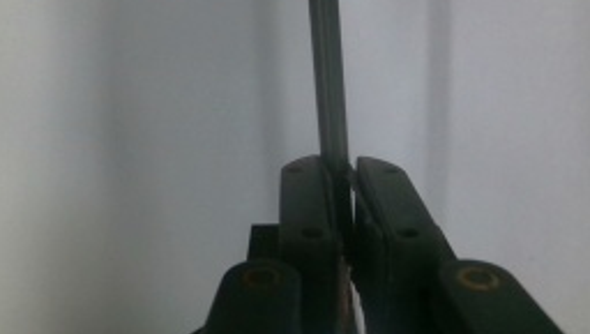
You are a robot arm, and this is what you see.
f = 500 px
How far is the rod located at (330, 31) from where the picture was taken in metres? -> About 0.09 m
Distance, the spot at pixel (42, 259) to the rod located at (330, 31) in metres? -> About 0.13 m
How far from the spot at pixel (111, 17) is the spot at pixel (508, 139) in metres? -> About 0.13 m
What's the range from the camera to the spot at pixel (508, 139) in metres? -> About 0.15 m
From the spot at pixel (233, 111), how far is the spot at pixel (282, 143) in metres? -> About 0.02 m
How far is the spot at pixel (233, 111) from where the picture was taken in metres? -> About 0.16 m
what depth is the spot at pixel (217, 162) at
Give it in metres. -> About 0.16 m
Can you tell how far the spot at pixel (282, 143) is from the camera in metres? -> About 0.16 m
